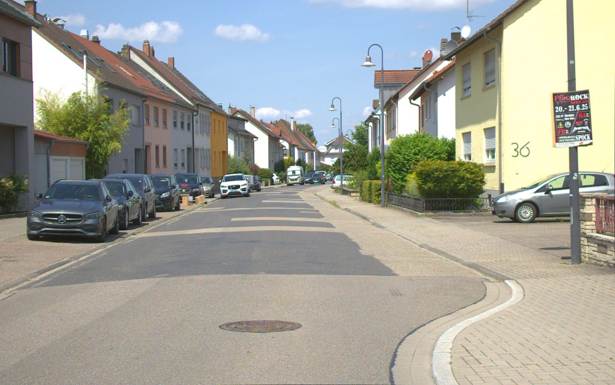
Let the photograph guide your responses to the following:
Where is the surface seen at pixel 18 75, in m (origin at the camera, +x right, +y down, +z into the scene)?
(-11.60, -4.51, 44.36)

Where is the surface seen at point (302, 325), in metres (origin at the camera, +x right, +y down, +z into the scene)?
(-0.03, 1.39, 11.22)

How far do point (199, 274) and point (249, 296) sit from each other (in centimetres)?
285

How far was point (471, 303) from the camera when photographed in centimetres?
1309

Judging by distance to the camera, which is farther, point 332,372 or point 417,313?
point 417,313

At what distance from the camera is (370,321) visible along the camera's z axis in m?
11.5

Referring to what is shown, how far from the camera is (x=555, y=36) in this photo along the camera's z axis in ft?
123

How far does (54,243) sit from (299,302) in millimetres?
14159

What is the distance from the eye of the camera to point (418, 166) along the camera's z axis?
47.4 m

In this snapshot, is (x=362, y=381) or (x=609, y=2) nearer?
(x=362, y=381)

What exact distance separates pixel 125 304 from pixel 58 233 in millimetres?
13008

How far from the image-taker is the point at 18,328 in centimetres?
1162

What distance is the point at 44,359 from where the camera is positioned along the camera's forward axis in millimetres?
9376

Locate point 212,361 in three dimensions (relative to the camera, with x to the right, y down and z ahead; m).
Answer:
(-0.78, 1.44, 9.17)

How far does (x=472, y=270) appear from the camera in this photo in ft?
58.8

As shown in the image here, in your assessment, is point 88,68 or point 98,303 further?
point 88,68

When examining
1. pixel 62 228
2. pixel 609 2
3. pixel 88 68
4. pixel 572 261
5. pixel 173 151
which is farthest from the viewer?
pixel 173 151

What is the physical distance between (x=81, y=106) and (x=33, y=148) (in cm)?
1071

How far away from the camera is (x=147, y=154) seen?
70.1 metres

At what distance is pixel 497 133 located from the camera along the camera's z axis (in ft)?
136

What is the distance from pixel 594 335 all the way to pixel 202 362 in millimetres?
3703

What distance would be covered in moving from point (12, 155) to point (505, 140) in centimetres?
2091

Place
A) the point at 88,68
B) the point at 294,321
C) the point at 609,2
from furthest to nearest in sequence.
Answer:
the point at 88,68 > the point at 609,2 > the point at 294,321
